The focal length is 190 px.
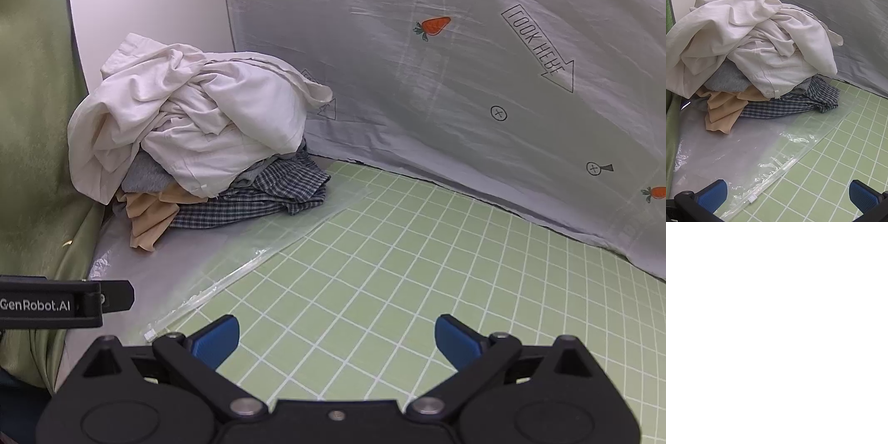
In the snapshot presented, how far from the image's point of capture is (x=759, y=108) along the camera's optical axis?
0.450m

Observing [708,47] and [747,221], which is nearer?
[747,221]

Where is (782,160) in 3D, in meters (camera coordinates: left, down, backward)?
(-0.009, 0.098, -0.359)

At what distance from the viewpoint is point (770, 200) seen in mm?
293

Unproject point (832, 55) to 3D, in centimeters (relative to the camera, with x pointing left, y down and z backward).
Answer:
(-12.7, -13.2, -41.3)

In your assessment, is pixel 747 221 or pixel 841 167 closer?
pixel 747 221

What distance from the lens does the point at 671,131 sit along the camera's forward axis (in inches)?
14.05

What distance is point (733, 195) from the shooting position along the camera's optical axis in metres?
0.297

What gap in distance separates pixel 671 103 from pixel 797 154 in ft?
1.048

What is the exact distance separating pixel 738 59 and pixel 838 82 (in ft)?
1.262

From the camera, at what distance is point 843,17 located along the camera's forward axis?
21.05 inches

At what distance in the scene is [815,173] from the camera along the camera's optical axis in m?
0.336

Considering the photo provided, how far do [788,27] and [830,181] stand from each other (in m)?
0.317

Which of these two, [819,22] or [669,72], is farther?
[819,22]

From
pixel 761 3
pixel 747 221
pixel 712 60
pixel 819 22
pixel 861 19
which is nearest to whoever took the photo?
pixel 747 221

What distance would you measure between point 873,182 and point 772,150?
8.59 inches

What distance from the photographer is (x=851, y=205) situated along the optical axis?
279 millimetres

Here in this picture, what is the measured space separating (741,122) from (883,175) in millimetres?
345

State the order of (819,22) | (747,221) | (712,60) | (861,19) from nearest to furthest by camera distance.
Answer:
(747,221) → (712,60) → (819,22) → (861,19)

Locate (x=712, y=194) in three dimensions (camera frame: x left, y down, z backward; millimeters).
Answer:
(43, 52, -106)

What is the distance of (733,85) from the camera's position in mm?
374

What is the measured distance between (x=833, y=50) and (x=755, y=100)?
37.5 centimetres

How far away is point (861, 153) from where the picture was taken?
374 millimetres
